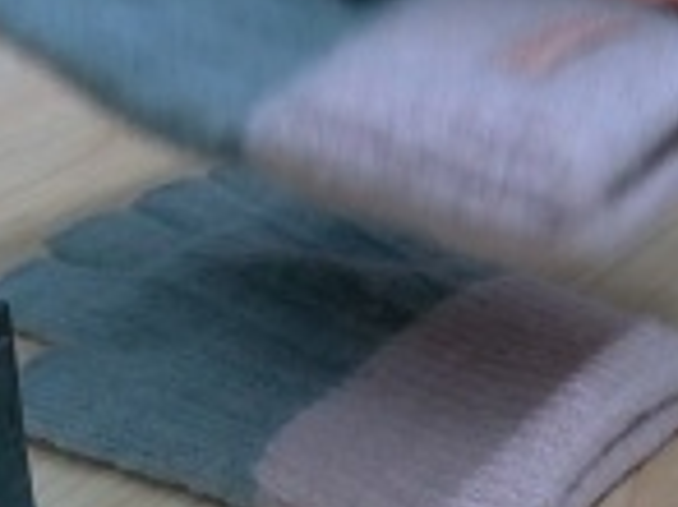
Given point 122,504 and point 302,288, return the one closer to the camera. Point 122,504
which one closer to camera, point 398,140 or point 191,421? Point 398,140
Say whether point 661,311 is located less than 9.6 centimeters from the camera that shot this. Return a boolean. False
Is point 172,209 or is point 306,103 the farther one from the camera? Point 172,209
